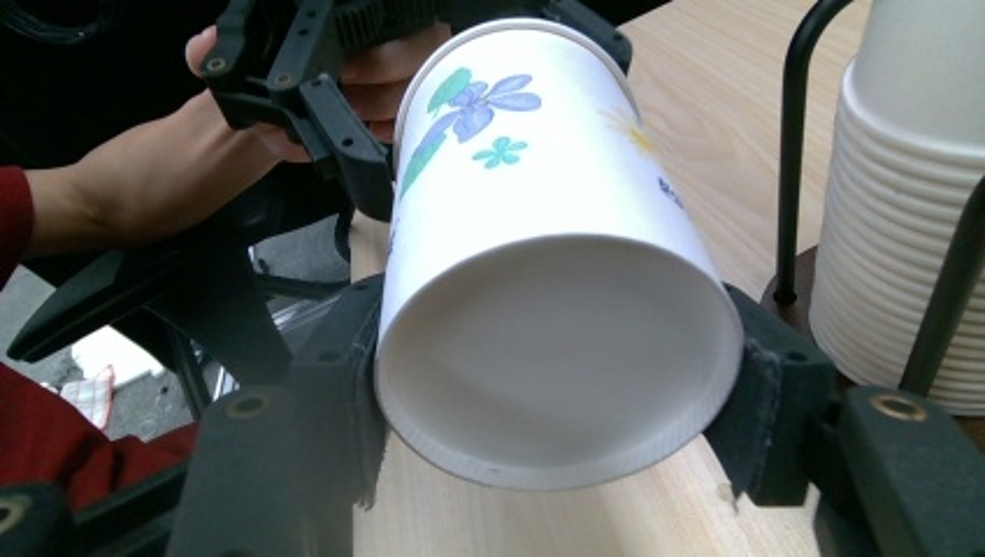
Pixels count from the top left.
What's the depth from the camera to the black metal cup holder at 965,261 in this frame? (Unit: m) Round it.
About 0.10 m.
